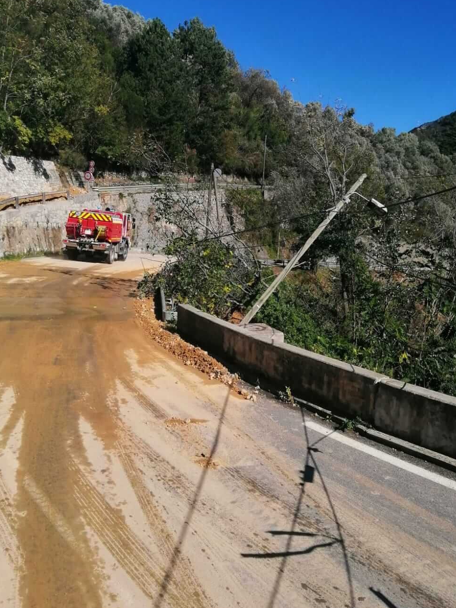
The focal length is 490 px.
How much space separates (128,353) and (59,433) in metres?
3.78

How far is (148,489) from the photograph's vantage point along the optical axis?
178 inches

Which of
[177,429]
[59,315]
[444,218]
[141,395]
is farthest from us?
[444,218]

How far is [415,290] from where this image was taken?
12873mm

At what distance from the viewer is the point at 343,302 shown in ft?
53.4

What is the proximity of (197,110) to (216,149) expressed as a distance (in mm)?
5328

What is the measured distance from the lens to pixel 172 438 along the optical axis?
222 inches

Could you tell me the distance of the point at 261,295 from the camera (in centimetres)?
1305

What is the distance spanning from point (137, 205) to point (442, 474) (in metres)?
39.0

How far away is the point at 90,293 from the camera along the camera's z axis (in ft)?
52.2

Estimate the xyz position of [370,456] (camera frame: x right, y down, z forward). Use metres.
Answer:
(1.52, 1.61, 5.27)

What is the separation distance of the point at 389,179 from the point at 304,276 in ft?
35.2

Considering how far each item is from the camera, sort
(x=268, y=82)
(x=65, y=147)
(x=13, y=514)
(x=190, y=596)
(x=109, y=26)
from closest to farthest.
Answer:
(x=190, y=596) → (x=13, y=514) → (x=65, y=147) → (x=109, y=26) → (x=268, y=82)

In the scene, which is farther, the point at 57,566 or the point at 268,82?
the point at 268,82

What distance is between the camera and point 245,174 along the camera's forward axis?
2551 inches

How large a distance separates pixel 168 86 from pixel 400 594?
2236 inches

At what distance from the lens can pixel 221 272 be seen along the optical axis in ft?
42.1

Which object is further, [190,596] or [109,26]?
[109,26]

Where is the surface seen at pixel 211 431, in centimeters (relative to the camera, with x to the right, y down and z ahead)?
(-19, 150, 588)

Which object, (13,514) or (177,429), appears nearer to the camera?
(13,514)

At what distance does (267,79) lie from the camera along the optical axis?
250 feet

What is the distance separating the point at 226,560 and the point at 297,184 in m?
43.2

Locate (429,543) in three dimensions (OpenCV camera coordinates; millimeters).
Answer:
(1563, 1855, 3853)
